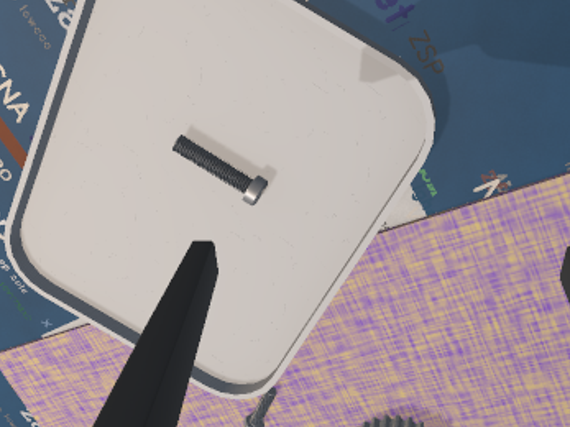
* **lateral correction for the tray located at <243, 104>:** Left
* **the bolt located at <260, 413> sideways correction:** 55 millimeters to the left
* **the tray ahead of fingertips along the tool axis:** 91 millimeters
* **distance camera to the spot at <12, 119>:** 271 millimeters
